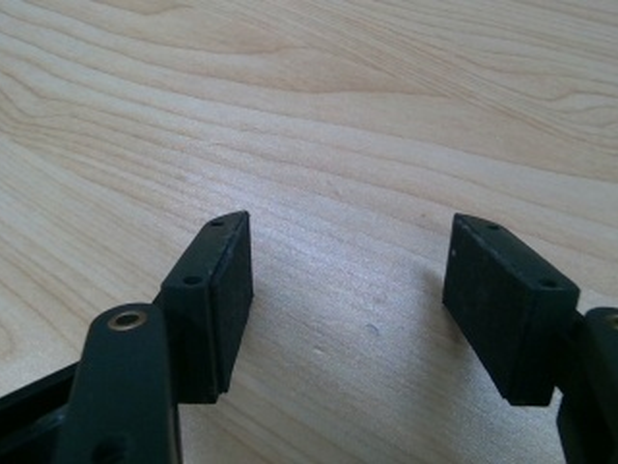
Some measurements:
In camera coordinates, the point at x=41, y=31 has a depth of 16.2 cm.
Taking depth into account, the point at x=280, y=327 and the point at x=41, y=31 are 15.0 cm apart.
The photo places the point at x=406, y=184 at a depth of 12.5 cm.
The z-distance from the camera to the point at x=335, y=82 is 14.7 cm.
